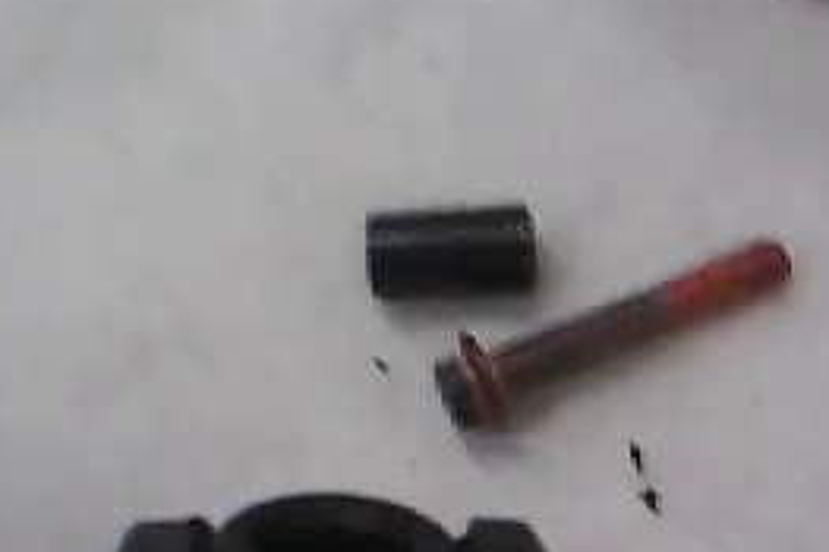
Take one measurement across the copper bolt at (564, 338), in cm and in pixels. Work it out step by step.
True span ≈ 7.3 cm
Edges: (443, 400), (758, 241)
Span in the image = √((758 − 443)² + (400 − 241)²) = 353 px
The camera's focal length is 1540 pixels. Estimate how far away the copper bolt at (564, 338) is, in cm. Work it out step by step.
Depth = focal length × true span / span in the image = 1540 × 7.3 / 353 = 31.8 cm
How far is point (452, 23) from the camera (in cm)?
35.0
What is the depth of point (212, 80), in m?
0.355
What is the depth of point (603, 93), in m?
0.337
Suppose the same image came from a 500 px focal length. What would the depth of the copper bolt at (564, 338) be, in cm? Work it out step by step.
Depth = focal length × true span / span in the image = 500 × 7.3 / 353 = 10.3 cm
